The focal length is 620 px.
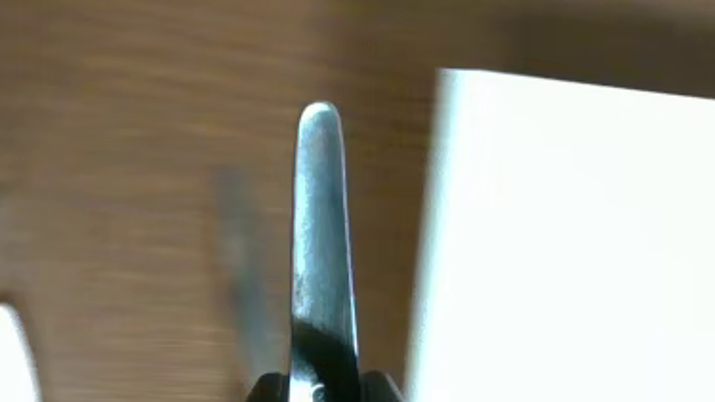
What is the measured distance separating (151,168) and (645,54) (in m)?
0.206

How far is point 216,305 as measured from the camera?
0.243m

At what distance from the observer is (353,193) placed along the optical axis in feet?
0.811

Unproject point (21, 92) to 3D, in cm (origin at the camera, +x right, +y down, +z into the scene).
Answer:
(-12.3, -4.0, 22.0)

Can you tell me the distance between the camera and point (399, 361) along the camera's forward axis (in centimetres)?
26.0

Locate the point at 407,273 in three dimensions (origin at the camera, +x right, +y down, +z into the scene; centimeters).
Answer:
(2.0, 2.9, 25.5)

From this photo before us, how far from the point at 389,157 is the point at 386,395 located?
0.555 ft

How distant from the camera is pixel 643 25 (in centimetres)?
25.9

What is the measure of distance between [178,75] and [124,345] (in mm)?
107

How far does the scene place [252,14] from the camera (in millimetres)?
231

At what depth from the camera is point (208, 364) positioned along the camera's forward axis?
246mm

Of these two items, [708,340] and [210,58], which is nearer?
[210,58]

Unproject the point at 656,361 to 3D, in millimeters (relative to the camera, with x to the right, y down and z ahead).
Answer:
(121, 64, 256)

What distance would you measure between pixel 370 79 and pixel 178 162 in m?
0.081

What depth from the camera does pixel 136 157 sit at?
0.231 m

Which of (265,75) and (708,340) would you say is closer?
(265,75)

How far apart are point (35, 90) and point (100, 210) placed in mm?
50

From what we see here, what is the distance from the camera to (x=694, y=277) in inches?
9.88

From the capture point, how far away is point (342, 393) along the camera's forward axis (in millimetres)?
86

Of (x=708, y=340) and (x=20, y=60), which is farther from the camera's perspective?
(x=708, y=340)
